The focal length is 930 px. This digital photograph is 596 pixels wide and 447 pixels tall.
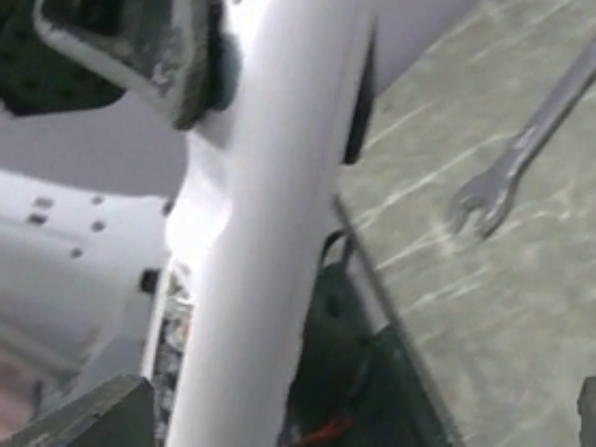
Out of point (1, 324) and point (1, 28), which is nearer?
point (1, 28)

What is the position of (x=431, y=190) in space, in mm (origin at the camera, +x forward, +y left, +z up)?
(624, -92, 22)

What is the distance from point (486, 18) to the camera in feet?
2.309

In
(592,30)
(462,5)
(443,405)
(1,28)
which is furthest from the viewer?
(462,5)

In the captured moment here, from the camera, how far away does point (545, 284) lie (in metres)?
0.500

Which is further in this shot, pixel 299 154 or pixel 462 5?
pixel 462 5

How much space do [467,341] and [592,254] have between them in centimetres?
8.7

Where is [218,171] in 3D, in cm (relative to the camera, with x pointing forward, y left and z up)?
(15.7, 1.3, 0.8)

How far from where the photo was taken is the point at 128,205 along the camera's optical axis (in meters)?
0.495

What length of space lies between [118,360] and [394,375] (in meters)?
0.334

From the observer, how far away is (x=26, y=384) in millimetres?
858

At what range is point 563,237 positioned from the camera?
0.511 m

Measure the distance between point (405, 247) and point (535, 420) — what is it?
0.184 m

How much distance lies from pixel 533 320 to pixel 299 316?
1.180ft

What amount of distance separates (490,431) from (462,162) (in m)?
0.211

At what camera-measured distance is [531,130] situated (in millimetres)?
576

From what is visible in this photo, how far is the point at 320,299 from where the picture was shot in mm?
607

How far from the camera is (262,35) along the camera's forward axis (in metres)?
0.147

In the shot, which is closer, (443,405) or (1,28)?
(1,28)

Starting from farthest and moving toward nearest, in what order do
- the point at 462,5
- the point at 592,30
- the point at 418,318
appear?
the point at 462,5
the point at 592,30
the point at 418,318

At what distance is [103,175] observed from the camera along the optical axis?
2.562ft

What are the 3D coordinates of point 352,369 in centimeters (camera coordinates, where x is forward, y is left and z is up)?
(54.2, -3.3, -8.6)

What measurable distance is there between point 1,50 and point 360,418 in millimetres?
292
